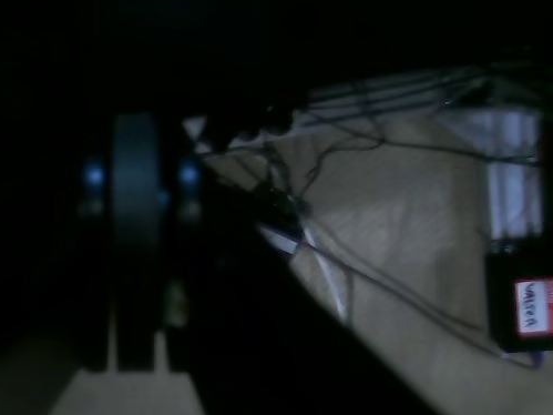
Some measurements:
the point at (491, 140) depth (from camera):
36.9 inches
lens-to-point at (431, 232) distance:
39.6 inches
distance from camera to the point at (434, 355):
41.9 inches
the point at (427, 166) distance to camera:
38.5 inches
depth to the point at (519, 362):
42.2 inches
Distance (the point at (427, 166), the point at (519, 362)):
13.8 inches
